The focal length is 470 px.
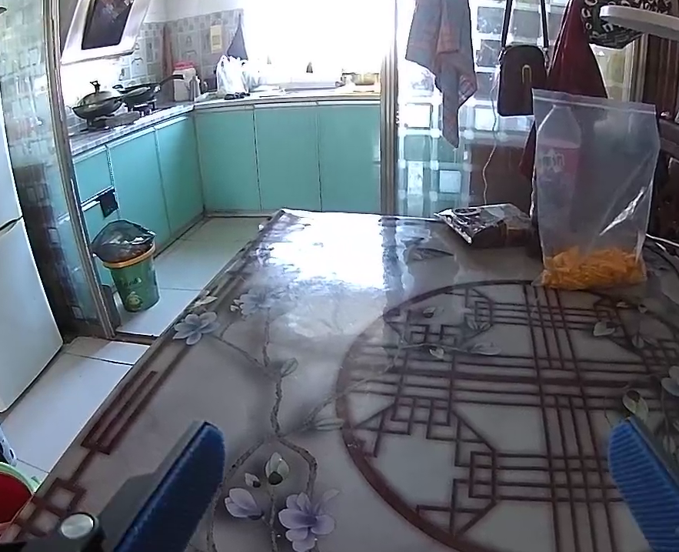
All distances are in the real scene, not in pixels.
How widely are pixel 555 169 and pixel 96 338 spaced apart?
1.964 metres

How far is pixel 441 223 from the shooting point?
807 millimetres

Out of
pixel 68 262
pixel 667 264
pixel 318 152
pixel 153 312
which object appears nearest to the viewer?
pixel 667 264

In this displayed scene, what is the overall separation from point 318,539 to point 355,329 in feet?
0.884

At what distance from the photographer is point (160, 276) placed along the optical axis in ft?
7.866

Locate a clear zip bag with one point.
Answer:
[595,192]

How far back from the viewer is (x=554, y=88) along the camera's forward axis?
0.989 meters

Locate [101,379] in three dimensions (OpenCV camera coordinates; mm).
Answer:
(-946, 387, 1663)

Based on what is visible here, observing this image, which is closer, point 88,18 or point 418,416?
point 418,416

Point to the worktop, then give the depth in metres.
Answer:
(307,307), 0.588 metres

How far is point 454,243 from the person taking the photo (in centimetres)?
73.2

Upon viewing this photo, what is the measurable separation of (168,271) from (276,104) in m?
1.151

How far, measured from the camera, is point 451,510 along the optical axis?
31.5cm

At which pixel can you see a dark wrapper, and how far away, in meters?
(487, 226), 0.704 meters

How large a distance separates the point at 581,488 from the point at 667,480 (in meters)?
0.296

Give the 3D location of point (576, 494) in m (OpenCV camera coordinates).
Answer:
(0.179, 0.172, 0.307)

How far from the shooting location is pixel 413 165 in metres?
1.309

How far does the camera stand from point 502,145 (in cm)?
119.2

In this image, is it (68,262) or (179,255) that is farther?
(179,255)

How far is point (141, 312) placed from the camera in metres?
2.074
